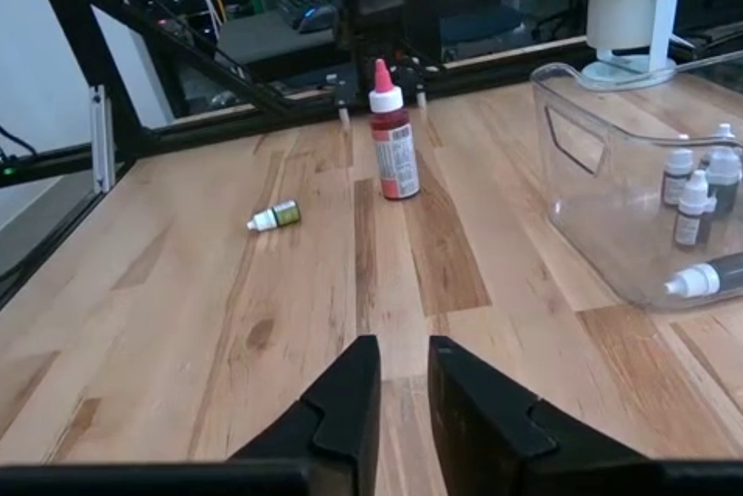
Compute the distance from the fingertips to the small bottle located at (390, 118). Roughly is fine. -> 35 cm
